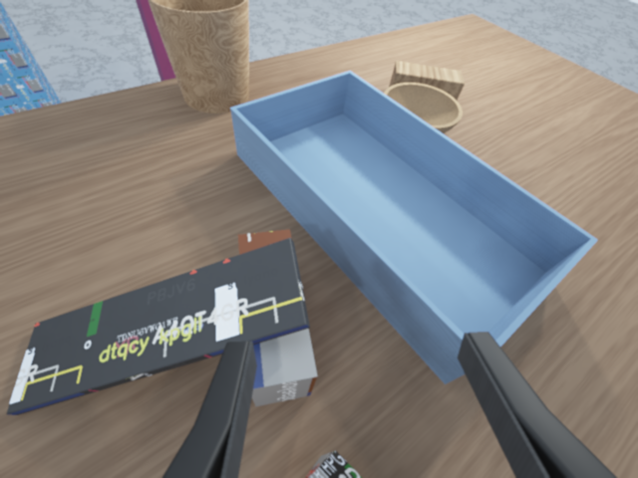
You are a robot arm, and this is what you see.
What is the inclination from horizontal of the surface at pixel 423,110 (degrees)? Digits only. 40
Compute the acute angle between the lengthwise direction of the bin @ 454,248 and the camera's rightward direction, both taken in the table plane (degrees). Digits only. 52
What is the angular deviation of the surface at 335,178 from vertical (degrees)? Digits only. 90
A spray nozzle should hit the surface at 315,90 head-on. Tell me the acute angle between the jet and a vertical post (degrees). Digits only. 89
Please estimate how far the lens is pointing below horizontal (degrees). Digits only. 54
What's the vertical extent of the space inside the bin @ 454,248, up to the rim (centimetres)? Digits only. 5
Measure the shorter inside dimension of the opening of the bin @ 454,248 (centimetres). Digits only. 13
